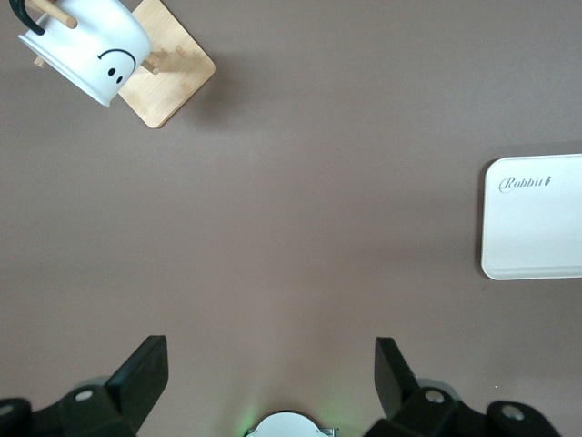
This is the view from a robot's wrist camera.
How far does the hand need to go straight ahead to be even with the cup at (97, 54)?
Around 19.5 centimetres.
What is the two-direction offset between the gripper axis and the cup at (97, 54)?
18.1 centimetres left and 21.0 centimetres up.
